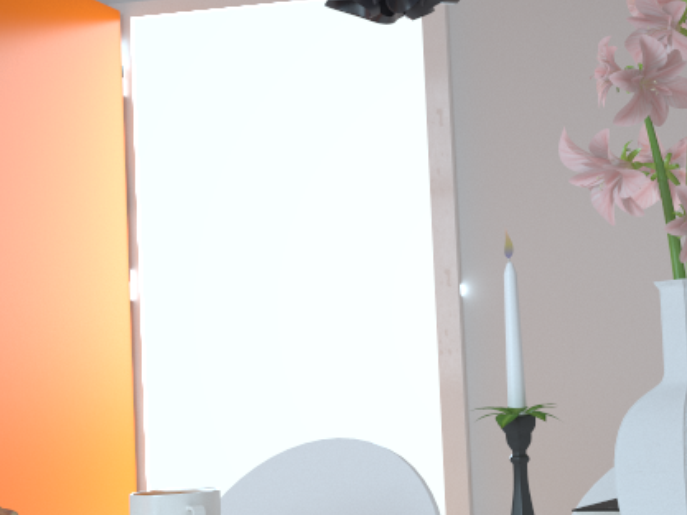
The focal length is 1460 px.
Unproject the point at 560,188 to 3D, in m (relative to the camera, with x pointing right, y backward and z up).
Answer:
(0.58, -3.89, 0.19)

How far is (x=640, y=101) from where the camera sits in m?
1.16

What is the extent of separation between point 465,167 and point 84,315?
1.09m

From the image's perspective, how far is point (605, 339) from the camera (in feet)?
12.6

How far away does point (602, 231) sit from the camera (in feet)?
12.6

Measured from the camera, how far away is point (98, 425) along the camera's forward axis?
3943 millimetres

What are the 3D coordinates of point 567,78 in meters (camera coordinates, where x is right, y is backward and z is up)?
(0.60, -3.91, 0.48)

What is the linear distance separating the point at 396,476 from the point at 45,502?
2074 mm

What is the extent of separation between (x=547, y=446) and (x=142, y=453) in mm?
1137

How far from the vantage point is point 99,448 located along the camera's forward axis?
3939 mm

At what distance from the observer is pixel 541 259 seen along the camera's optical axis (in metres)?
3.89

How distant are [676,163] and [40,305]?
2.72m

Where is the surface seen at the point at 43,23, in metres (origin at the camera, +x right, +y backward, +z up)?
(-0.76, -3.85, 0.60)

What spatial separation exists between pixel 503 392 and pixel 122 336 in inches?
41.9

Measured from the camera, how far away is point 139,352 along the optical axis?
416 centimetres

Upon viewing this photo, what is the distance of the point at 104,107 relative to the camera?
161 inches

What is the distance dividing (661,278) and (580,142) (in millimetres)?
427

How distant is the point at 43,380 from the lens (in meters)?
3.72
